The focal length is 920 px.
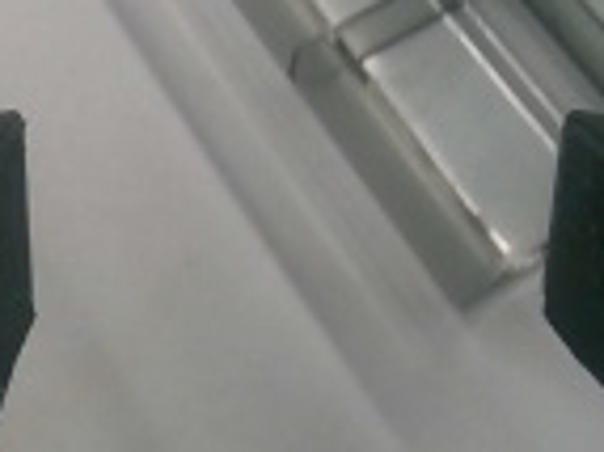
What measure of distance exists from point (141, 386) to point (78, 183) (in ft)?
0.152

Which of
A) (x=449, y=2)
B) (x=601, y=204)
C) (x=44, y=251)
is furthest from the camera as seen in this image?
(x=449, y=2)

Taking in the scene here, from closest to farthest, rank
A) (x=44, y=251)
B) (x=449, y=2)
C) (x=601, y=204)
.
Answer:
(x=601, y=204), (x=44, y=251), (x=449, y=2)

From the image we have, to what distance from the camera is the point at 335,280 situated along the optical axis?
204 mm

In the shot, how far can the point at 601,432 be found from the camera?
203 millimetres

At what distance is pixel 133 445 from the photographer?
187 millimetres

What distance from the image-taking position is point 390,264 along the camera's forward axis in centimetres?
20.7

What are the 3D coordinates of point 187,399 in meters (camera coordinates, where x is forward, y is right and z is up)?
(0.191, -0.024, -0.035)

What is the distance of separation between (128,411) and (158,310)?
2.1 centimetres

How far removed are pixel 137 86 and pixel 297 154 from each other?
41mm

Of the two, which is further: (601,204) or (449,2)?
(449,2)

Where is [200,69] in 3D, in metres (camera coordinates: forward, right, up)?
(0.214, -0.024, 0.037)

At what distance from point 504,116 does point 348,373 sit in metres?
0.071

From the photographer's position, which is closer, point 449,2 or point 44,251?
point 44,251

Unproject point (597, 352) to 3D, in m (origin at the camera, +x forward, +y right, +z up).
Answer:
(0.096, 0.028, -0.012)

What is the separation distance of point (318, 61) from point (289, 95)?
31mm

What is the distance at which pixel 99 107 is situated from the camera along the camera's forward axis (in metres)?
0.207

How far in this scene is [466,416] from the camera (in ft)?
0.654

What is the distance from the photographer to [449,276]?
0.204 meters

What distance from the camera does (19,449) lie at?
0.600 ft

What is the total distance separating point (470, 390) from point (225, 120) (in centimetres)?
7.9

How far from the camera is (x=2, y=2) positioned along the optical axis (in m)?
0.212
